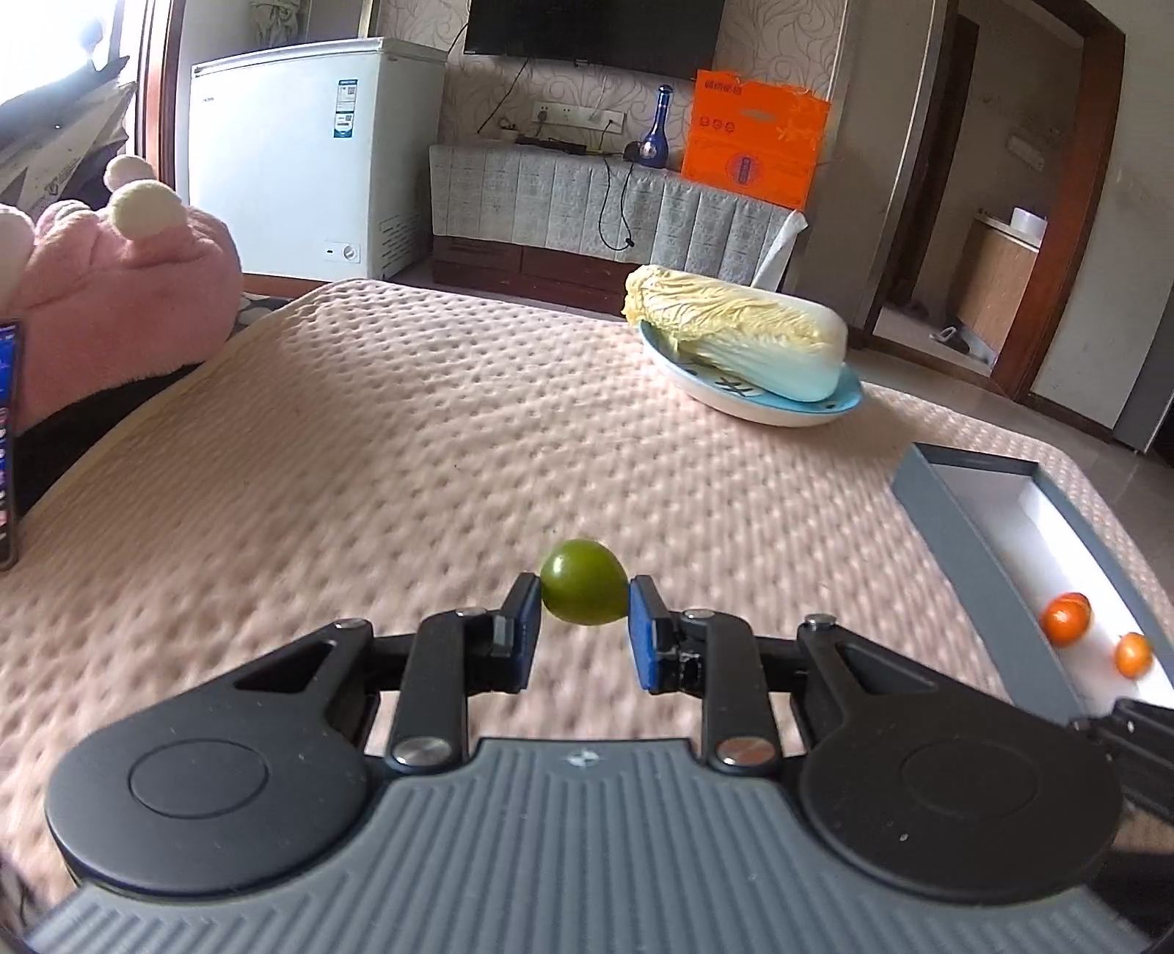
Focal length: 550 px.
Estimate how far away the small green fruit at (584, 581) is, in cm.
16.6
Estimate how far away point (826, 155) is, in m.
1.679
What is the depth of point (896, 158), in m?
1.623
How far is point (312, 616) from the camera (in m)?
0.214
